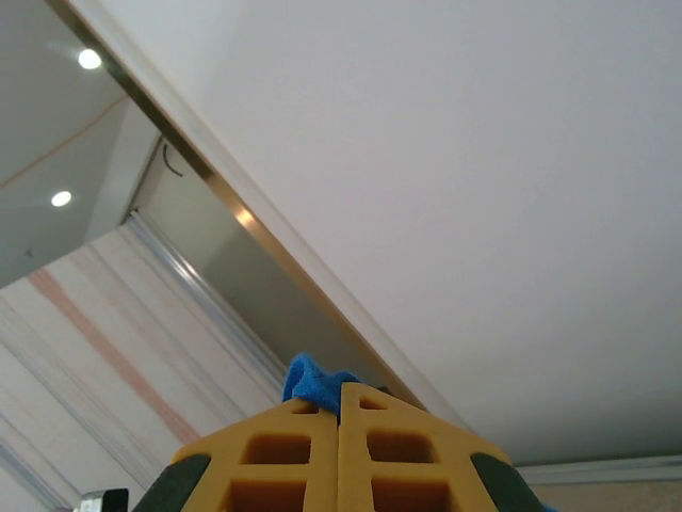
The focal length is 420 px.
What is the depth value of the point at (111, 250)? about 94.2 centimetres
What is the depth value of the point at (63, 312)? about 83.9 centimetres
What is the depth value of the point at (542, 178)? about 58.2 centimetres
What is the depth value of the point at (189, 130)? about 86.3 centimetres
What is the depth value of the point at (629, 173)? about 52.7 centimetres
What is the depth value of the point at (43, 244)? about 330.4 centimetres
